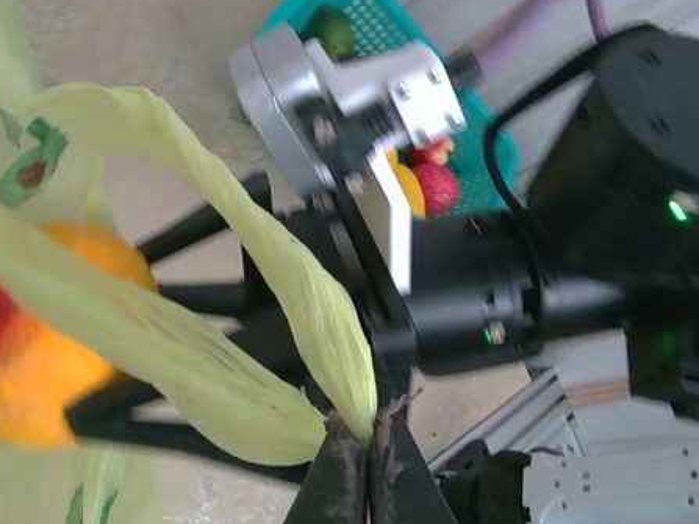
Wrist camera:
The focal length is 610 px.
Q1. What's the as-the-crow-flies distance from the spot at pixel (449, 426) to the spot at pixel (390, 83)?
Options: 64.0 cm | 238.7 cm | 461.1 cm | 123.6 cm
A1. 64.0 cm

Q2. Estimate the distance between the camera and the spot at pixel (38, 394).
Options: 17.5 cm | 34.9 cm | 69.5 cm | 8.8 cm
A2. 17.5 cm

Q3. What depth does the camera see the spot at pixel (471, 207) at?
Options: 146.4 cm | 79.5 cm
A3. 79.5 cm

